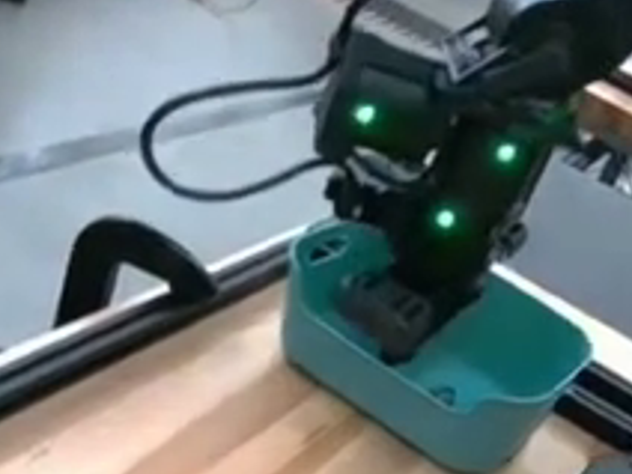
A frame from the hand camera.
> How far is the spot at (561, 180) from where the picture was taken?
173.7cm
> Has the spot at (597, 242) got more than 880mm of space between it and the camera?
yep
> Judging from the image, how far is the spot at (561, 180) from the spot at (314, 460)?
123.9cm
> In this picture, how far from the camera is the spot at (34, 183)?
262.1cm
